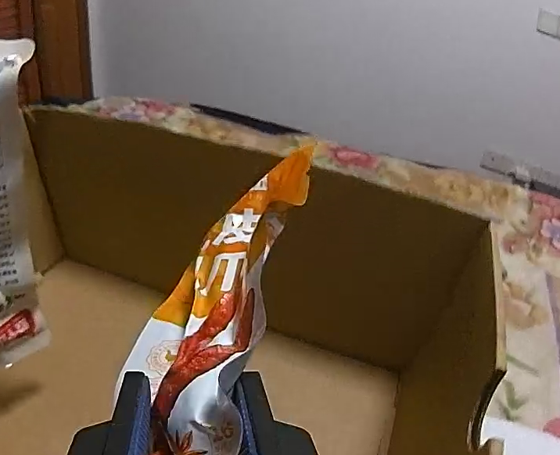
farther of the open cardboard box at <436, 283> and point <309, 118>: Point <309, 118>
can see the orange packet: YES
